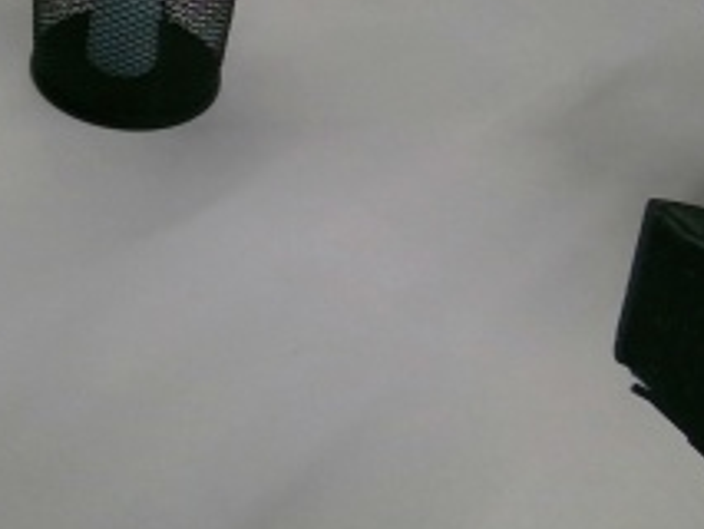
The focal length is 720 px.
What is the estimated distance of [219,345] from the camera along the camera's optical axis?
0.739 feet

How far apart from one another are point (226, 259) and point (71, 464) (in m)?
0.090

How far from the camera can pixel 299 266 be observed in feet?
0.845

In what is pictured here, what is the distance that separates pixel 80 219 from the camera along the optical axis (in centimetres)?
24.1

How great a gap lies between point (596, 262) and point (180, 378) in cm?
17.9

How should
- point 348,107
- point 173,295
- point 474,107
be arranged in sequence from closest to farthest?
point 173,295
point 348,107
point 474,107

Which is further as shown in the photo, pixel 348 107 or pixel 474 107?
pixel 474 107

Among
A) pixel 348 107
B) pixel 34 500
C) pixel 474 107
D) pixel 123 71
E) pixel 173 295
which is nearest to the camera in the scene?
pixel 34 500

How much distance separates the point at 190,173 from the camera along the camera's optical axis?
0.894 ft

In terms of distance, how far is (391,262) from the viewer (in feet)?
0.897

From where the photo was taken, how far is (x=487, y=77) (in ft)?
1.263

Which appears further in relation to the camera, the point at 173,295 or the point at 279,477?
the point at 173,295

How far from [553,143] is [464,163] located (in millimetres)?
57

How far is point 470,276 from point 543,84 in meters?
0.163

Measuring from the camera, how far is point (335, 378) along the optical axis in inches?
9.10

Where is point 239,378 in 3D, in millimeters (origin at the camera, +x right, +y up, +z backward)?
(-35, -35, -220)

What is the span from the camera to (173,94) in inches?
10.92

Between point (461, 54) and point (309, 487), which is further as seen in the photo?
point (461, 54)

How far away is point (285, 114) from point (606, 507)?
0.632ft

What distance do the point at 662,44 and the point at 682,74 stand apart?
33 mm

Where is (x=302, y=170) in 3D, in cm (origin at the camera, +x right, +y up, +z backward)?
(-2.1, 3.9, -29.3)

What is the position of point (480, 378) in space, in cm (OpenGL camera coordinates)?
(4.1, -3.7, -24.9)

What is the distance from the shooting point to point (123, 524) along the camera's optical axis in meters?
0.180
